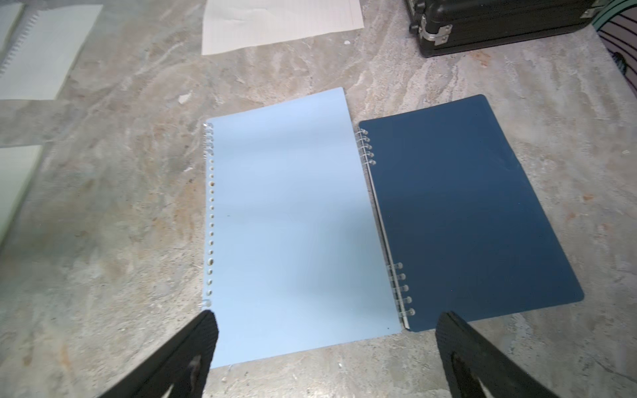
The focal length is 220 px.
The point at (355,288) appears at a camera distance of 220 millimetres.
From the camera's viewpoint, the farther of the point at (85,246) and the point at (520,201) is the point at (85,246).
In this image, the depth of the point at (170,39) is roughly 375 millimetres.
From the lens, the point at (189,325) is about 84 millimetres away.
Between the point at (85,246) and the point at (189,325), the distance is 291 millimetres.
By my estimate, the point at (310,249) is 237 millimetres from the camera.
Taking depth into account, the point at (170,39) and the point at (310,249) are 410 millimetres apart.
The point at (62,294) is at a depth of 248 millimetres.
